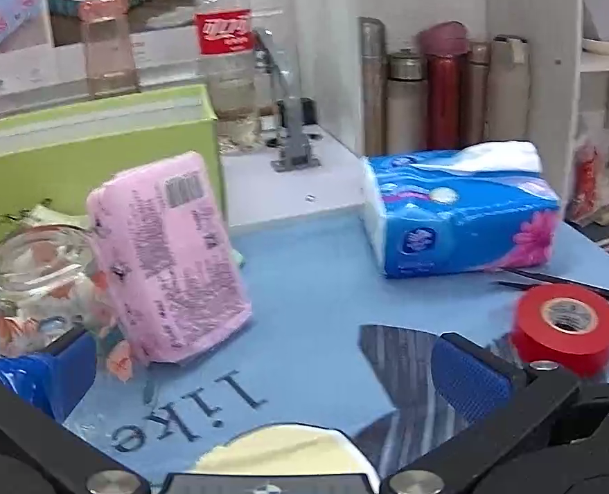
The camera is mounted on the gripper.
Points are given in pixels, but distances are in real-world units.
direct distance pixel [577, 306]–pixel [392, 258] ... 0.130 m
direct distance pixel [573, 483]–pixel [116, 142] ... 0.368 m
direct distance pixel [213, 154]–pixel [348, 64] ... 0.217 m
farther of pixel [37, 21] and pixel [573, 483] ... Pixel [37, 21]
range to pixel [348, 64] ... 0.520 m
farther item, pixel [116, 142] vs pixel [577, 306] ... Pixel [116, 142]
pixel [213, 154] distance from lens ... 0.383 m
